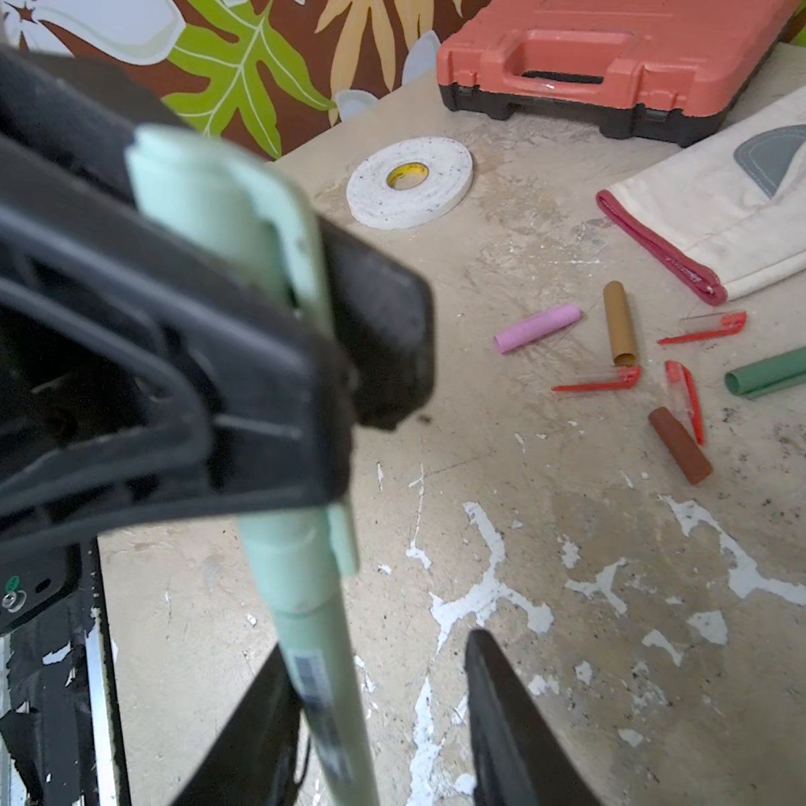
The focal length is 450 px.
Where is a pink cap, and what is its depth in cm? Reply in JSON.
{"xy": [539, 326], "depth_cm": 30.3}
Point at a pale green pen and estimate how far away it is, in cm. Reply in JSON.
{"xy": [208, 191], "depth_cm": 4.6}
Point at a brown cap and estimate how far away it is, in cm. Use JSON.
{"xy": [692, 463], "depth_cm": 23.5}
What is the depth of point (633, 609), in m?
0.216
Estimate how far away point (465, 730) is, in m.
0.208
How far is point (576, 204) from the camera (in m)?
0.369
